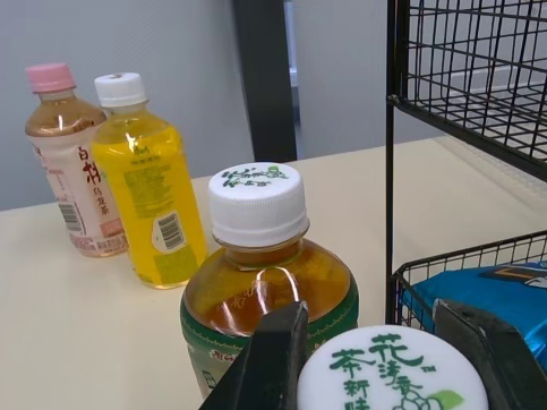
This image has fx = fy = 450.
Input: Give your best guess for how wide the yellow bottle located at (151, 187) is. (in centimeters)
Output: approximately 5.3 centimeters
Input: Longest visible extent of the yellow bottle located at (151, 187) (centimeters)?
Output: approximately 15.4 centimeters
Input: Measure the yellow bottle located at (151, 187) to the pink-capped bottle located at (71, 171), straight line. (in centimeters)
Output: approximately 9.7 centimeters
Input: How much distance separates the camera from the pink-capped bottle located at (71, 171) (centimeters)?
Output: approximately 34.8 centimeters
